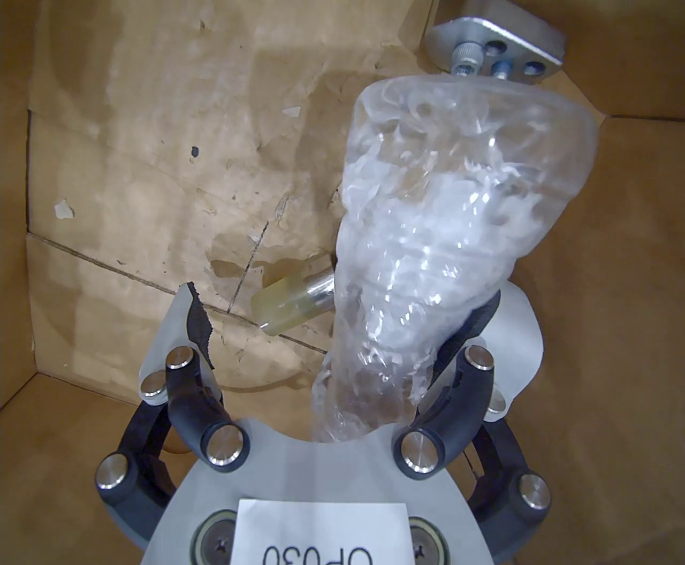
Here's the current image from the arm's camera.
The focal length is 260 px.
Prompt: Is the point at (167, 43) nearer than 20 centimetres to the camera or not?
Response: yes

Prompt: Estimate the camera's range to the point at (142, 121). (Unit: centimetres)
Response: roughly 10.4 centimetres

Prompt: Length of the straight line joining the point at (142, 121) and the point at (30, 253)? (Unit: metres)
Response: roughly 0.096 metres

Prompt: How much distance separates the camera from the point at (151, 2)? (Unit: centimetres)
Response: roughly 8.3 centimetres

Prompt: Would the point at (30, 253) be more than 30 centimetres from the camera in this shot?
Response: no

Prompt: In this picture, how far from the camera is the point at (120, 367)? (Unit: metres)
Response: roughly 0.172 metres

